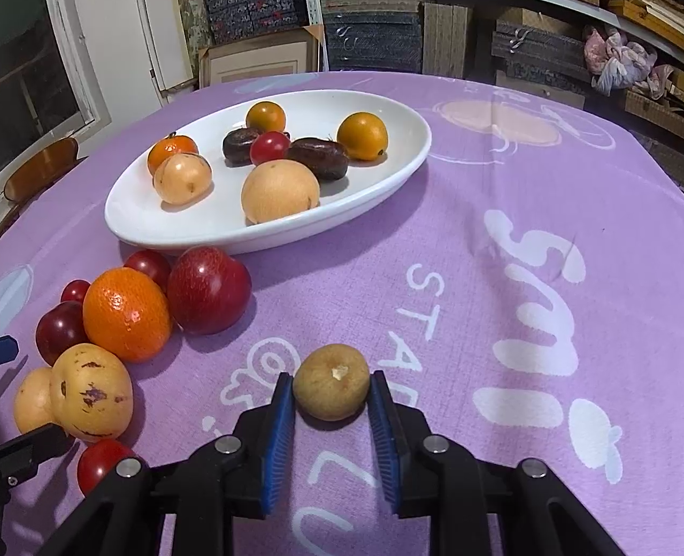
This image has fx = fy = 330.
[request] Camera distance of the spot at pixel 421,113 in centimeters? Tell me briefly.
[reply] It's roughly 34.9 cm from the lens.
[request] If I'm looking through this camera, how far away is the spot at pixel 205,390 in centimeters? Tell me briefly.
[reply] Depth: 13.2 cm.
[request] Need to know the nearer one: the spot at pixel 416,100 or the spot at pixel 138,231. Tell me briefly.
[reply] The spot at pixel 138,231, by the look of it.
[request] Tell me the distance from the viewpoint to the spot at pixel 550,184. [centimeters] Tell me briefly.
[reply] Roughly 23.2 cm from the viewpoint.
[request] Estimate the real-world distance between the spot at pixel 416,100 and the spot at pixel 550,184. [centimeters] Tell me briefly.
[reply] That's roughly 23.6 cm.
